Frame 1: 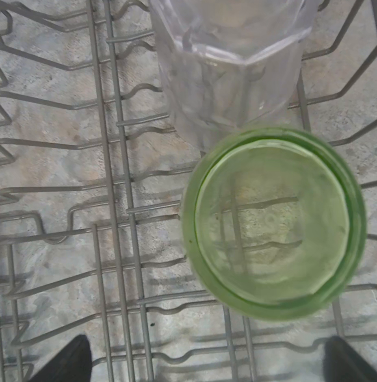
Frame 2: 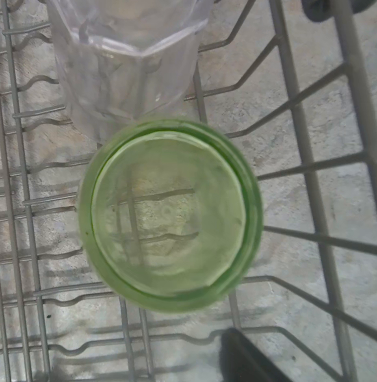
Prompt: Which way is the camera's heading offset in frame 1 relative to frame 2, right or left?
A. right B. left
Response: B

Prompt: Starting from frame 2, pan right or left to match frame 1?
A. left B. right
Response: A

